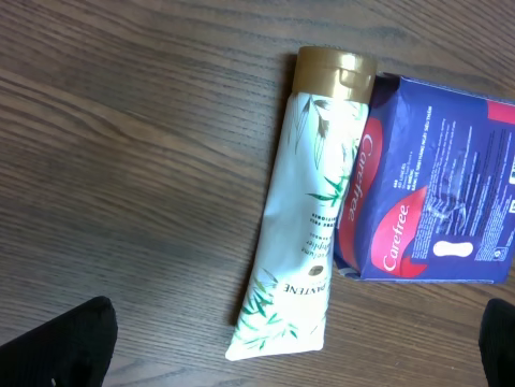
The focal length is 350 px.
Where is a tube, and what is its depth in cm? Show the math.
Location: (281, 321)
Opposite edges: (273, 354), (346, 52)
Span in the image = sqrt((346 - 273)**2 + (354 - 52)**2) = 311 px
Physical span ~ 20.1 cm
Distance from the camera = focal length * physical span / span in the image = 350 * 20.1 / 311 = 22.6 cm
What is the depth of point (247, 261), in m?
0.249
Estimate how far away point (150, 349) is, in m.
0.247
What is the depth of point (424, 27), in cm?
24.3
